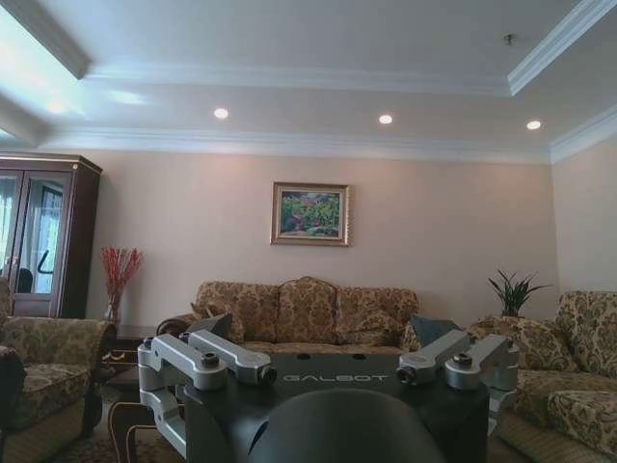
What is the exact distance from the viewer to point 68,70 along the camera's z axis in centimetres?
281.0

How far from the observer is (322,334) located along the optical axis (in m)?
3.379

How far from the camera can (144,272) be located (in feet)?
12.335

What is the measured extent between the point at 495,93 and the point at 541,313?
2159 millimetres

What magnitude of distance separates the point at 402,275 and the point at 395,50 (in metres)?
2.087

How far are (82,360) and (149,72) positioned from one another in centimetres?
217.8

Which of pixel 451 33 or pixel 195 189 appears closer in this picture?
pixel 451 33

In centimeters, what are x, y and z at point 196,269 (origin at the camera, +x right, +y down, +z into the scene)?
(-107.3, 35.2, 378.0)

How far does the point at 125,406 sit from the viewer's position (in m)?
1.616

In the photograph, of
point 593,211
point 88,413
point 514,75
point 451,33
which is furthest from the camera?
point 593,211

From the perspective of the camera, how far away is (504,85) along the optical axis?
120.50 inches

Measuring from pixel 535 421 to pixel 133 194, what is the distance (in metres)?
3.790

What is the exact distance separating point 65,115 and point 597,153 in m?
5.065

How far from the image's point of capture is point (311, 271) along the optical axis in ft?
12.498

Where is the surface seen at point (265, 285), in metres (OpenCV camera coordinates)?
(-0.354, 0.483, 3.542)

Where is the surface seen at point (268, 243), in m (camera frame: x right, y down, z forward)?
(-0.355, 0.093, 3.841)

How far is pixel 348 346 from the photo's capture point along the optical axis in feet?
9.585

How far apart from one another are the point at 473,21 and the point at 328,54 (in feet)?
3.255

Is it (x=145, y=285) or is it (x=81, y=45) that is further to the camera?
(x=145, y=285)

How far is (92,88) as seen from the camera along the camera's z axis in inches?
124.13

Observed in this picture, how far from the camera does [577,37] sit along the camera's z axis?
2.356 metres

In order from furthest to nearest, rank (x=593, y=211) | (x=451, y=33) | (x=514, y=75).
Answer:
(x=593, y=211) > (x=514, y=75) > (x=451, y=33)

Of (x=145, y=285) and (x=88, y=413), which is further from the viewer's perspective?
(x=145, y=285)
